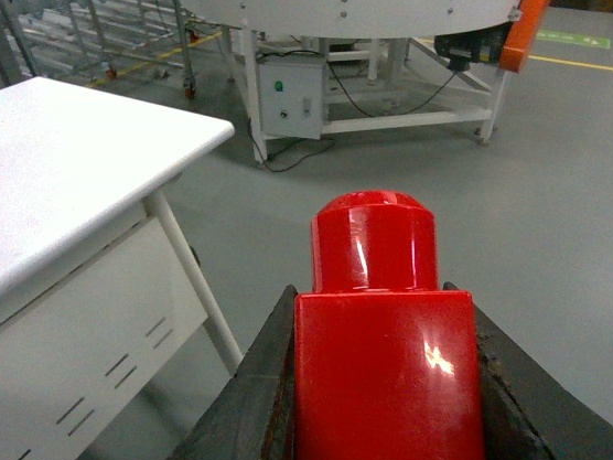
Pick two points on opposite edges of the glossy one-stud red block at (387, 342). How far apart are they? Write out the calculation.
True size ≈ 3.1 cm
Opposite edges: (296, 342), (475, 342)
Size in pixels = 475 − 296 = 179 px
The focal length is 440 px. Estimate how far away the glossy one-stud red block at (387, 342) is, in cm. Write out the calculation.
Distance from the camera = focal length × true size ÷ size in pixels = 440 × 3.1 ÷ 179 = 7.6 cm
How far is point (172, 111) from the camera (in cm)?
72.1
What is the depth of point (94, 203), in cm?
54.4
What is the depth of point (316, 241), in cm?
8.9
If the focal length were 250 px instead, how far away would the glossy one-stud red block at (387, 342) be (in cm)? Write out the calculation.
Distance from the camera = focal length × true size ÷ size in pixels = 250 × 3.1 ÷ 179 = 4.3 cm
